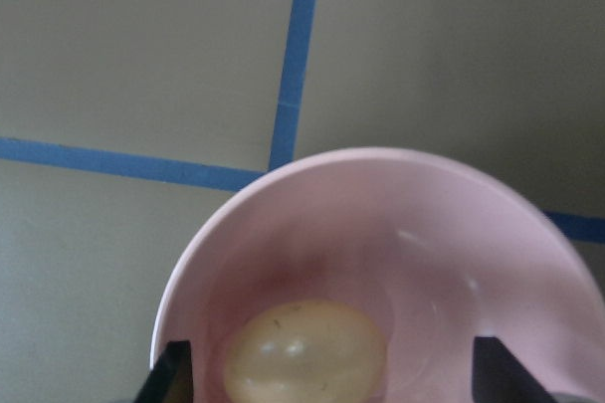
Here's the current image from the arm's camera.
Pushing the pink bowl at (410, 237) from its left side in the image, would it travel toward the middle or the edge of the photo? The edge.
The pink bowl at (410, 237) should sit in the middle of the final image. Adding canvas is not allowed, only trimming: which side, left or right? Left.
